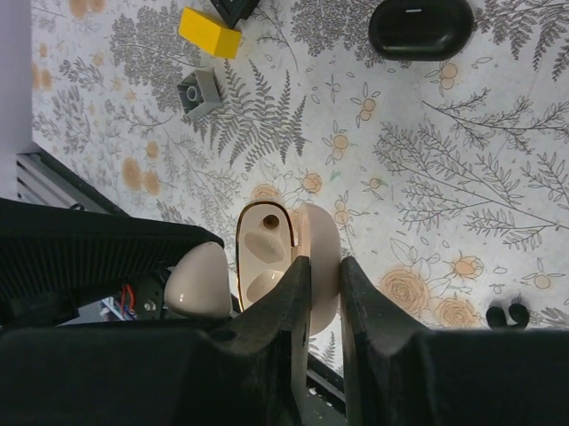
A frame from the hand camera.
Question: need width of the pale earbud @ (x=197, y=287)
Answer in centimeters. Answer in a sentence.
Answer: The pale earbud @ (x=197, y=287) is roughly 1.3 centimeters across.

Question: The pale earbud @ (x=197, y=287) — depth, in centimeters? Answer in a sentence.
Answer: The estimated depth of the pale earbud @ (x=197, y=287) from the camera is 8.5 centimeters.

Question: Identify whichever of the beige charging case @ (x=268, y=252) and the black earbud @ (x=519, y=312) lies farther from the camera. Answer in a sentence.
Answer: Checking the beige charging case @ (x=268, y=252) against the black earbud @ (x=519, y=312), the farther from the camera turns out to be the black earbud.

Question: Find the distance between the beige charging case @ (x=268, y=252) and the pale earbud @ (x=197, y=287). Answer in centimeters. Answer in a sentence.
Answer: The actual distance between the beige charging case @ (x=268, y=252) and the pale earbud @ (x=197, y=287) is close to 7.1 centimeters.

